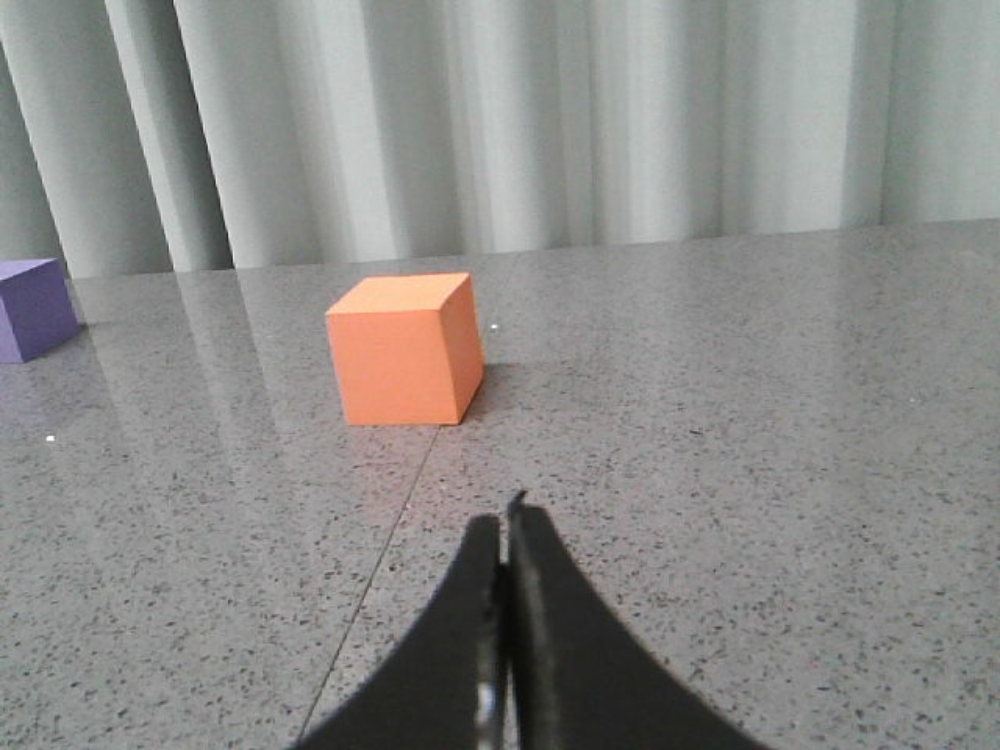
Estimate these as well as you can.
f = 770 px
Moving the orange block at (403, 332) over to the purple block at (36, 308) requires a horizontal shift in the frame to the left.
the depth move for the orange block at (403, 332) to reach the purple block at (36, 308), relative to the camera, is farther
